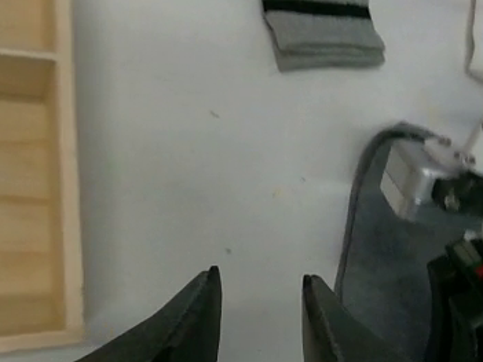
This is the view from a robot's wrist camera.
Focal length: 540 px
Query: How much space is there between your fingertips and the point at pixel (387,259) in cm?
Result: 20.4 cm.
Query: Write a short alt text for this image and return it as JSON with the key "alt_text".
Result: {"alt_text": "Gripper view of a pale table with a wooden compartment tray, a folded grey and black cloth item, and machine parts at the right"}
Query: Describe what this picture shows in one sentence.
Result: A robot gripper's two dark fingers point over a pale tabletop with a light wooden divided tray on the left, a folded grey cloth item with a black band at the top, and a dark grey surface with some mechanical parts over it on the right.
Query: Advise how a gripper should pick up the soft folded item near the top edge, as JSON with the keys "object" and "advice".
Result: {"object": "folded grey cloth item with a black band", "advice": "Close the fingers gently across all the folded layers, then lift slowly so it doesn't unfold."}
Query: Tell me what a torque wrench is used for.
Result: It tightens a nut or bolt to a chosen torque.
